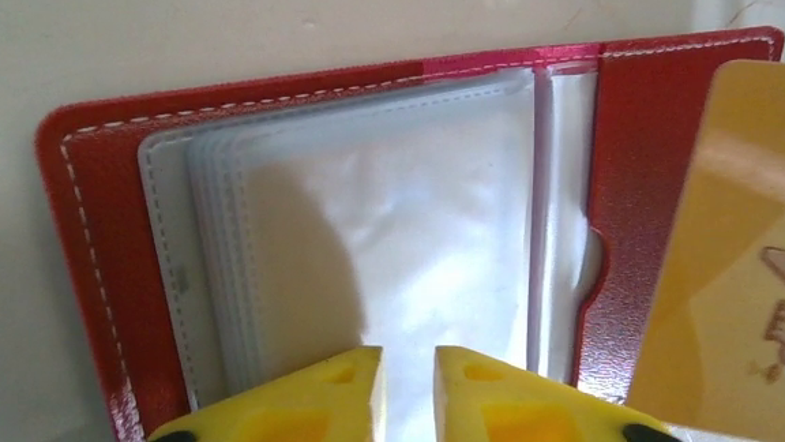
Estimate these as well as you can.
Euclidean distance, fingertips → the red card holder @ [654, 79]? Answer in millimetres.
The fingertips are 82 millimetres from the red card holder @ [654, 79].
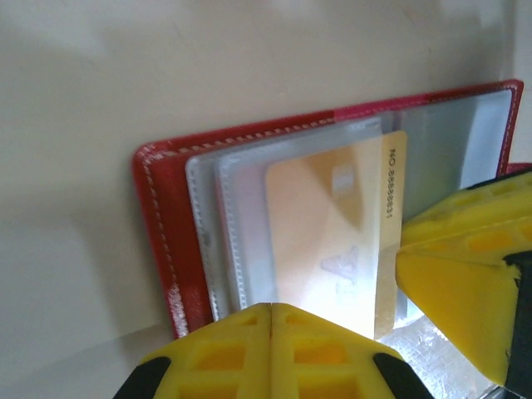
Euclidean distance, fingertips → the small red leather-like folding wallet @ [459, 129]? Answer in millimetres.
The fingertips are 101 millimetres from the small red leather-like folding wallet @ [459, 129].
